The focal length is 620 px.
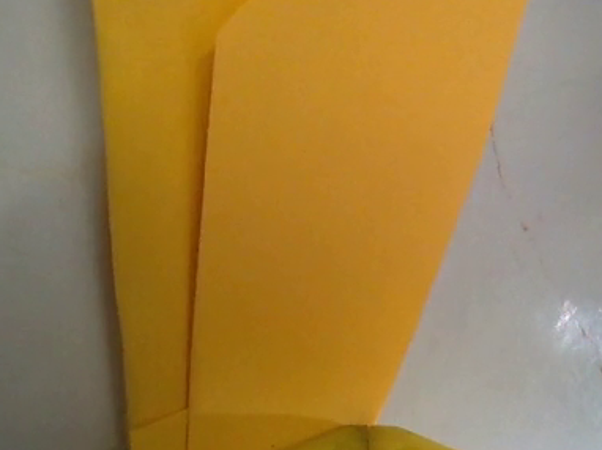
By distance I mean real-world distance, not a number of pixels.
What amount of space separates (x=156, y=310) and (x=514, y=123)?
0.068m

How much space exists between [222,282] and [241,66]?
2.5 cm

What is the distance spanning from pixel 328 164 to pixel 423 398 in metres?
0.047

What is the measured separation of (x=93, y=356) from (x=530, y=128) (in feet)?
0.263

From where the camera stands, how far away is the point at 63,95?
0.211 feet

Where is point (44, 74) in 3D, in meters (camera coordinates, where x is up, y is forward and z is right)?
(0.015, 0.063, -0.025)

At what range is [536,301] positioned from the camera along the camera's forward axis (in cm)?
11.6

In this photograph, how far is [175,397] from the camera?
0.073 meters

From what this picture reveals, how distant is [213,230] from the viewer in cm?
7.2

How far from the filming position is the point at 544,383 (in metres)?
0.123

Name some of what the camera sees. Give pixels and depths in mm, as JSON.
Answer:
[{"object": "paper", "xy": [325, 169], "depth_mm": 79}]

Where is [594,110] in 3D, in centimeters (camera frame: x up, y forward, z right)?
(2.3, 11.8, 5.8)

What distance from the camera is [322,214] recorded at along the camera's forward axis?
3.15 inches

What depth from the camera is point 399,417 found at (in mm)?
100

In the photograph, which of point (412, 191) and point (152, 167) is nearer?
point (152, 167)

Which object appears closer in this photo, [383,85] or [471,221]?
[383,85]

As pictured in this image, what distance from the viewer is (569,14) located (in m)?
0.109

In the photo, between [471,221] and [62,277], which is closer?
[62,277]
